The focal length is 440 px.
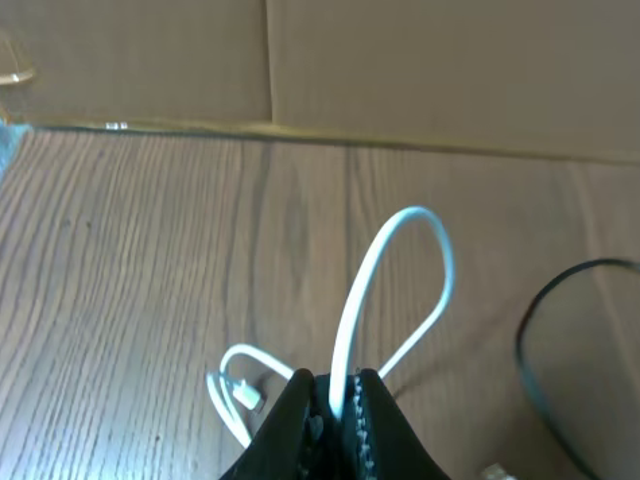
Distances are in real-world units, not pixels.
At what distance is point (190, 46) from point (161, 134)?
9.1 centimetres

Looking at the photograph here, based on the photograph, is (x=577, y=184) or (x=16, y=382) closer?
(x=16, y=382)

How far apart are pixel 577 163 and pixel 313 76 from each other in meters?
0.246

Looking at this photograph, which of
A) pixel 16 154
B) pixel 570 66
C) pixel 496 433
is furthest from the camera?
pixel 16 154

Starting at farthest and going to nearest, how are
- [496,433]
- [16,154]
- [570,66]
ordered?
[16,154] > [570,66] > [496,433]

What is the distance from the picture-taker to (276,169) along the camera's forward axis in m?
0.354

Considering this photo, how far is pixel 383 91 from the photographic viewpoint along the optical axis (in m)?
0.328

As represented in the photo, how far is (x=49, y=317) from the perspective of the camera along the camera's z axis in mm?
285

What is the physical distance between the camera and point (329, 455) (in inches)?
3.15

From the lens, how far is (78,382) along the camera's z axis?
26.6cm

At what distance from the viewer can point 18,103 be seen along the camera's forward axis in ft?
1.153

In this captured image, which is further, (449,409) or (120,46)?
(120,46)

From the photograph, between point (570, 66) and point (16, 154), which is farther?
point (16, 154)

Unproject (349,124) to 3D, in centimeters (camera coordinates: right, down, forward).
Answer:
(2.5, -9.5, 36.0)

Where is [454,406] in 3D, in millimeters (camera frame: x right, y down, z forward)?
(84, 104, 269)

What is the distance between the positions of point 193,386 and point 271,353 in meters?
0.050

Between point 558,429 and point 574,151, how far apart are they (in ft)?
0.770

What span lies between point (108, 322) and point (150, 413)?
6.6 centimetres

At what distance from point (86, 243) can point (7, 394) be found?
0.104 m

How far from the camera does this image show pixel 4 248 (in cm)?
30.7

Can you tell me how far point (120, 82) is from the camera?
33.3 centimetres

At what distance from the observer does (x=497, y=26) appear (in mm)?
277

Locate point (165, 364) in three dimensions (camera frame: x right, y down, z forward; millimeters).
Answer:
(-96, 77, 274)
